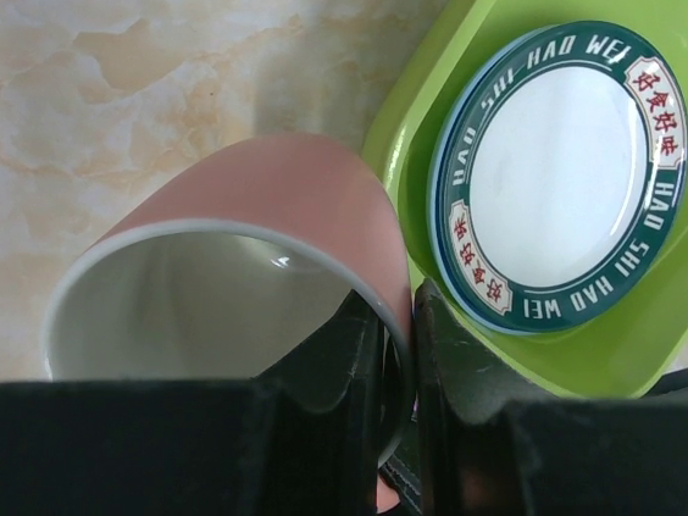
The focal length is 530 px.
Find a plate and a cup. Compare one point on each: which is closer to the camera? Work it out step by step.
Plate: at (558, 167), depth ≈ 35.0 cm
Cup: at (231, 262), depth ≈ 19.2 cm
Depths: 19.2 < 35.0
Closer to the camera: cup
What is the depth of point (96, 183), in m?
0.239
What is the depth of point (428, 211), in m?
0.295
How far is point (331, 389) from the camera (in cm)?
7.4
